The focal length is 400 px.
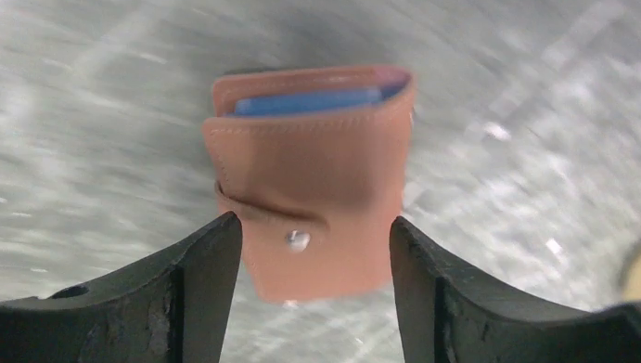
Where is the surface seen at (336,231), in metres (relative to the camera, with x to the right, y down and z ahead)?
(0.007, 0.020, 0.164)

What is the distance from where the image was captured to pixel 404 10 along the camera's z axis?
0.444ft

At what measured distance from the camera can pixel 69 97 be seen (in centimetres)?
13.7

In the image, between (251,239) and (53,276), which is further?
(53,276)

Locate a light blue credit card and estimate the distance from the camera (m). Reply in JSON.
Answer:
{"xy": [305, 101], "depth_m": 0.138}

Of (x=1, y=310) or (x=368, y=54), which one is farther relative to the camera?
(x=368, y=54)

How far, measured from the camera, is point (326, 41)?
0.14m

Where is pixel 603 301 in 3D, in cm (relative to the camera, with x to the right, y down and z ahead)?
(22.2, 9.4, 30.7)

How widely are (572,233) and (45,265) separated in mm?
285

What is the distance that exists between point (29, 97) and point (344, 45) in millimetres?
108

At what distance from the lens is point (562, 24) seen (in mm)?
148

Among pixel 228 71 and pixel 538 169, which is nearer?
pixel 228 71

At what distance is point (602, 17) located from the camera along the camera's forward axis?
0.15m

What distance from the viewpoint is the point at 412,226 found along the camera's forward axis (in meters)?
0.13

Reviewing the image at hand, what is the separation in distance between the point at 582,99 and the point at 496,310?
0.15 meters

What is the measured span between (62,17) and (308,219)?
0.10 m

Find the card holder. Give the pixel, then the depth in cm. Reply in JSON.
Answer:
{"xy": [310, 180], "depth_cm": 14.7}

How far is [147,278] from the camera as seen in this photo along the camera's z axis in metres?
0.09

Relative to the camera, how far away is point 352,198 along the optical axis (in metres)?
0.15
